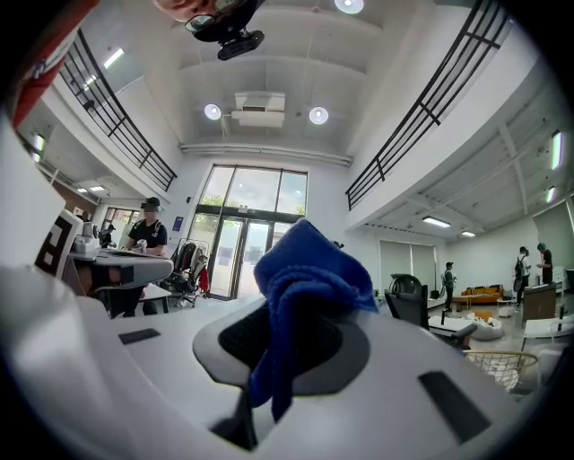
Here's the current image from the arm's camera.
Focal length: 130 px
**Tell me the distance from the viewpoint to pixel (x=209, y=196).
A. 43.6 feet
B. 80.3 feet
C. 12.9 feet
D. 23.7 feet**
C. 12.9 feet

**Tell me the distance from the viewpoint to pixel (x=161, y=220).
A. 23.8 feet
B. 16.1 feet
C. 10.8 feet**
C. 10.8 feet

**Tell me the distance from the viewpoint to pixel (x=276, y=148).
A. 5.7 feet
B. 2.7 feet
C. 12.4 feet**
C. 12.4 feet

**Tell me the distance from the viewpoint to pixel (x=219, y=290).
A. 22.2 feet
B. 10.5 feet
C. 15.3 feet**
B. 10.5 feet

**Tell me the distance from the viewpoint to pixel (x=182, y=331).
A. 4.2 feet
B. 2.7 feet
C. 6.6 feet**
A. 4.2 feet

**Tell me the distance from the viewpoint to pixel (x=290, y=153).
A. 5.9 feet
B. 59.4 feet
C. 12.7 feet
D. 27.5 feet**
C. 12.7 feet

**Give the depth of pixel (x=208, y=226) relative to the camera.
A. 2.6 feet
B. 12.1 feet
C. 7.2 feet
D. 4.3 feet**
B. 12.1 feet

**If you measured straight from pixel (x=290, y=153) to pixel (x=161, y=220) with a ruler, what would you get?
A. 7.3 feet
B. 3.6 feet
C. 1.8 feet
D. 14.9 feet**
D. 14.9 feet

